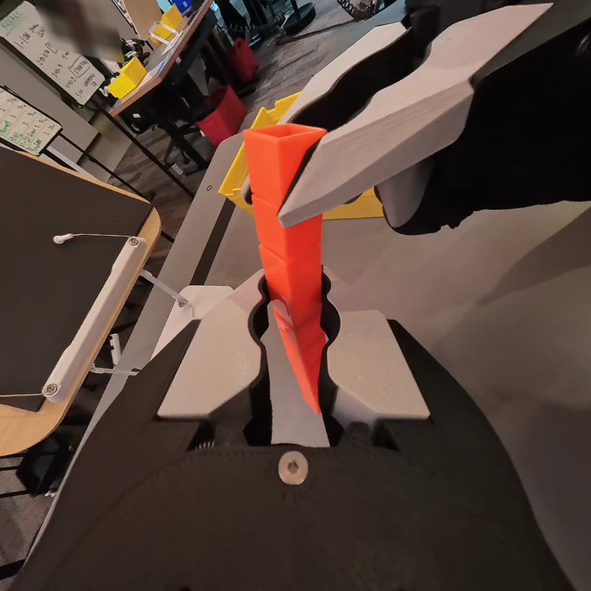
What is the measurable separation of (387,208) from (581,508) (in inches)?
10.61

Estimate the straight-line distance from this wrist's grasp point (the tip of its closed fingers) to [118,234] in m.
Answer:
0.314

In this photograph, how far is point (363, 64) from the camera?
0.099m

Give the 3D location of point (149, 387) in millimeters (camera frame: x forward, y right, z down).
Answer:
(69, -41, 26)

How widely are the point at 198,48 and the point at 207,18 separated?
32.8cm

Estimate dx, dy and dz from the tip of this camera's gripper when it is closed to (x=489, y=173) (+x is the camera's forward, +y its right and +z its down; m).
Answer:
(-0.047, 0.082, -0.037)

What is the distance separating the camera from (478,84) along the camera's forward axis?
0.225 feet

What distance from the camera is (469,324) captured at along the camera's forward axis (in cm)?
26.2

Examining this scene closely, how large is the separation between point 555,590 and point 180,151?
11.164 ft

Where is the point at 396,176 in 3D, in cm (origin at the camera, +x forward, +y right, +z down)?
(9.3, 3.8, -4.4)

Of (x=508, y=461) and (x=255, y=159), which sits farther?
(x=255, y=159)

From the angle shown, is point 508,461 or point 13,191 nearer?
point 508,461

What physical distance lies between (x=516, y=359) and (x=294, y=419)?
0.243m

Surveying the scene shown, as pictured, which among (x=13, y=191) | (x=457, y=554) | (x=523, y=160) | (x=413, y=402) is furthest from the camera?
(x=13, y=191)

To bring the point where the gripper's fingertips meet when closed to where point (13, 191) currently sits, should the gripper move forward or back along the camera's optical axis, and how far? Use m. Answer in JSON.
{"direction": "forward", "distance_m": 0.170}

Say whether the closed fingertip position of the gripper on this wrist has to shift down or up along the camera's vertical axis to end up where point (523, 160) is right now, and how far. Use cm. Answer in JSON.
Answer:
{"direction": "up", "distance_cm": 4.0}

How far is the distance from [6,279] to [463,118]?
17.84 inches

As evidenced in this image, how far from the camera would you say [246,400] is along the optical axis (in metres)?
0.068

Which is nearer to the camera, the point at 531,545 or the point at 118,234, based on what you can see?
the point at 531,545

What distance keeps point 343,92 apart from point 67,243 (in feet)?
1.259

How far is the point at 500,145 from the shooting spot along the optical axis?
0.094m

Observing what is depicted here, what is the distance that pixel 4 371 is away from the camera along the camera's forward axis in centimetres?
27.2

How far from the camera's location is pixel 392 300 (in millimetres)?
313

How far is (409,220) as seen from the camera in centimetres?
12.3

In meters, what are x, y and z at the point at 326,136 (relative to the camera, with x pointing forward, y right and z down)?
(0.076, 0.009, -0.048)

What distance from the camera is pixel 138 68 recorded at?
1.900 meters

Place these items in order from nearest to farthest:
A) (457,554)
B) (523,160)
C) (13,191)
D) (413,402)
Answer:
(457,554), (413,402), (523,160), (13,191)
